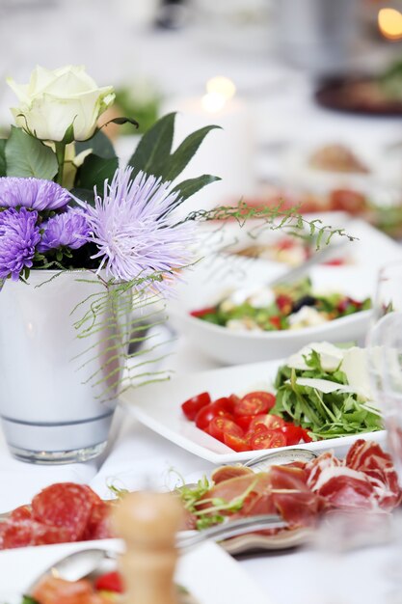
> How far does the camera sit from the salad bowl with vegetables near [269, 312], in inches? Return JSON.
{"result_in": 64.3}
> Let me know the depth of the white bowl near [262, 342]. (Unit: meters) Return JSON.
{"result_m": 1.553}
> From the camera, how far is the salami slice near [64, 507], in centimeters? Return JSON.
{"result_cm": 119.0}
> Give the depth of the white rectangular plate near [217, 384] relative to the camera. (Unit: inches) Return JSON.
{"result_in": 58.5}
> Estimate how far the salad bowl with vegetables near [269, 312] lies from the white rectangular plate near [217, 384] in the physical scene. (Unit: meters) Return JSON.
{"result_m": 0.173}
